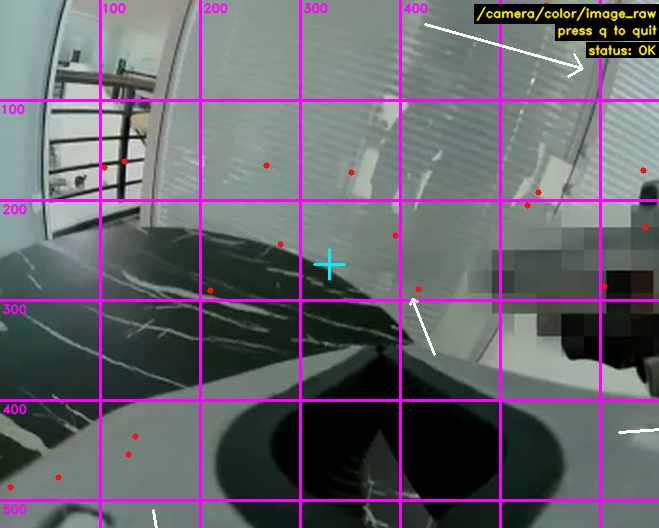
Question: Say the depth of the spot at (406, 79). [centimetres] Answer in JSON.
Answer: {"result_cm": 52.3}

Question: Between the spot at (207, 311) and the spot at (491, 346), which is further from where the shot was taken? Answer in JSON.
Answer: {"result": "spot at (491, 346)"}

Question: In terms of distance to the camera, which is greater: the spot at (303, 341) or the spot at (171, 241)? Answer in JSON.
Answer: {"result": "spot at (171, 241)"}

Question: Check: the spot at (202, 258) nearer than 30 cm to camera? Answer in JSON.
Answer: {"result": false}

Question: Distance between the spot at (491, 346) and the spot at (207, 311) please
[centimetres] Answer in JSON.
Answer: {"result_cm": 70.4}

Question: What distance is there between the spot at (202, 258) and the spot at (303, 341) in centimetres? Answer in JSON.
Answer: {"result_cm": 28.0}

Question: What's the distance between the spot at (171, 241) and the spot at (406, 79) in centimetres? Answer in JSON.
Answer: {"result_cm": 62.7}

